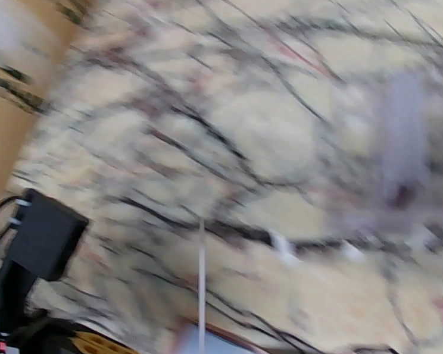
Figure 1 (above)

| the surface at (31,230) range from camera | 20.7 cm |
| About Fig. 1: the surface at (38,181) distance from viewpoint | 55.2 cm |
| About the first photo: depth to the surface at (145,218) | 40.7 cm |
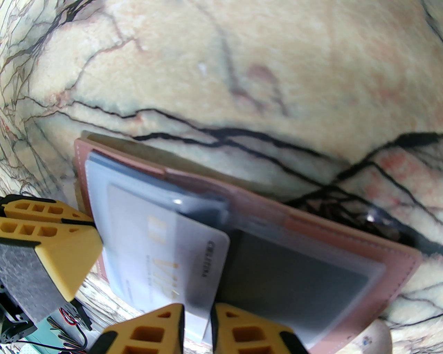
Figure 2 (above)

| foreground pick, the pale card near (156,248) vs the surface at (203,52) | the surface at (203,52) |
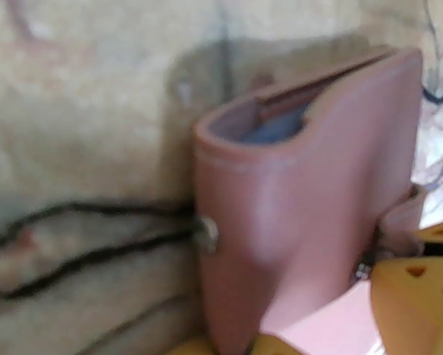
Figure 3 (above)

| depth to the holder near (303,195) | 7.9 cm |
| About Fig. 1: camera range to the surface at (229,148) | 38.5 cm |
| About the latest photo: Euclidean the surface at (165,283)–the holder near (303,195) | 2.9 cm |
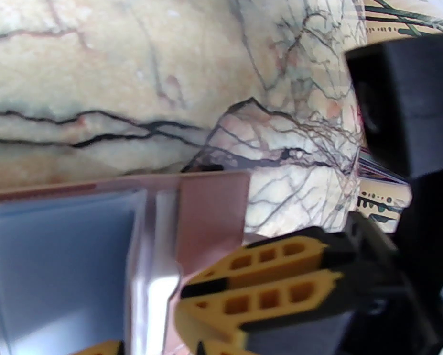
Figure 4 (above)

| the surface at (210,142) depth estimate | 16.6 cm |
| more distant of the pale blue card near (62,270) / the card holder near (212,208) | the card holder |
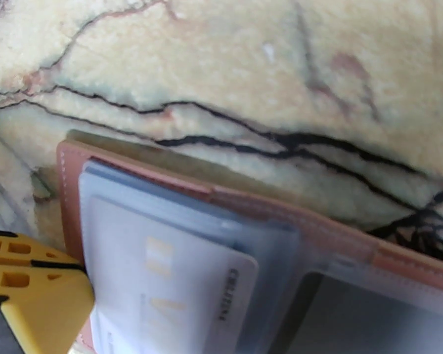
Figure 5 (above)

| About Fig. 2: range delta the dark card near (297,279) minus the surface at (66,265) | -2.1 cm |
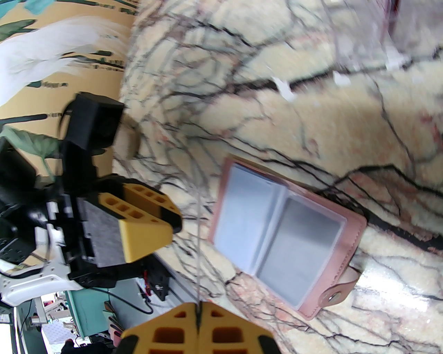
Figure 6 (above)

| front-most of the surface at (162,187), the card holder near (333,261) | the card holder near (333,261) |
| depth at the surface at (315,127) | 16.9 cm |
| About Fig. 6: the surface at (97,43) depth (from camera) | 54.3 cm |
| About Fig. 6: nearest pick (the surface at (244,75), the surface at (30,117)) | the surface at (244,75) |
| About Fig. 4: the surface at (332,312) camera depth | 8.6 cm |
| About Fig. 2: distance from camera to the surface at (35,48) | 10.8 cm |
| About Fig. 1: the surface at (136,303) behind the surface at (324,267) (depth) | 8.0 cm |
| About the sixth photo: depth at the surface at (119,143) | 44.5 cm |
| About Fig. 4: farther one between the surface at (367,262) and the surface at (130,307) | the surface at (130,307) |
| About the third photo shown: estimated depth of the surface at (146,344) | 8.8 cm |
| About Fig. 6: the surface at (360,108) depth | 13.4 cm |
